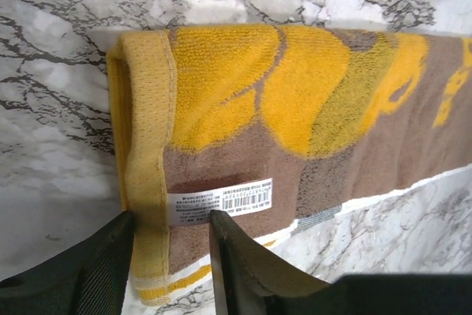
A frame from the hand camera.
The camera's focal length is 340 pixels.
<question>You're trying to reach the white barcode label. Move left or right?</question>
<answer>Right.</answer>
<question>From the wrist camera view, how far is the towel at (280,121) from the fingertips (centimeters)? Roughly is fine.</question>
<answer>About 7 cm.</answer>
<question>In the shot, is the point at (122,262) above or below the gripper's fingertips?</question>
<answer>Below.</answer>
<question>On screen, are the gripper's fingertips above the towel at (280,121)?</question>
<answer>No.</answer>
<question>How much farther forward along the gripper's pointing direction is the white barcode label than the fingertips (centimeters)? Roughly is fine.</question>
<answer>About 2 cm.</answer>
